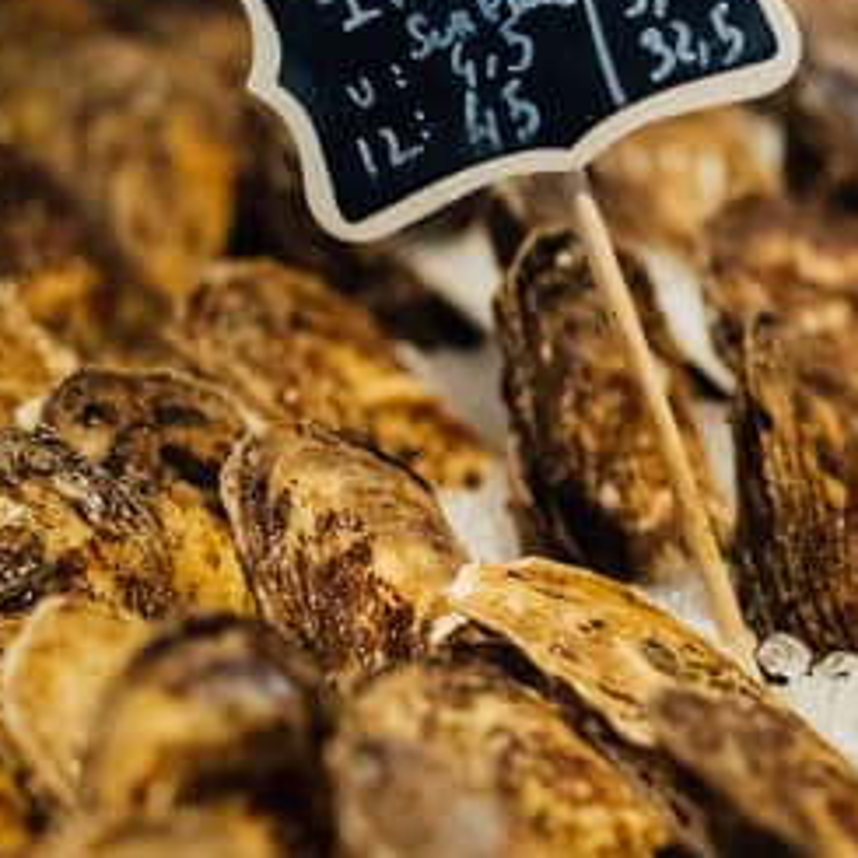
Prompt: Width of the sign post stick please. [cm]
Response: 0.3cm

Prompt: How far is the sign post stick from where the picture was taken?
Options: 35.3cm | 62.6cm
Response: 62.6cm

